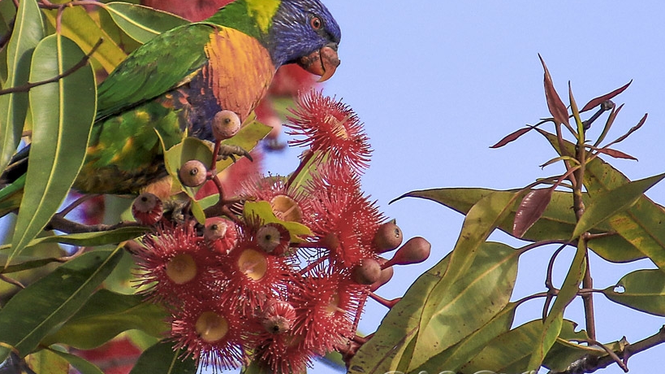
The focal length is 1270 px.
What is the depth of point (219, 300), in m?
0.566
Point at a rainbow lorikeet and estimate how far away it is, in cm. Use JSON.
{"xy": [181, 95], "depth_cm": 71.5}
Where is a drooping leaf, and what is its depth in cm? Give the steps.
Position in the image: (545, 224)
Edge pixels: (405, 194), (644, 256)
Apparent span = sqrt((644 - 405)^2 + (256 - 194)^2) = 247 px
Physical span ≈ 11.8 cm
Depth = focal length * physical span / apparent span = 1270 * 11.8 / 247 = 60.7 cm
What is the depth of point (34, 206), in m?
0.554
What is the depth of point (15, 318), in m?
0.613
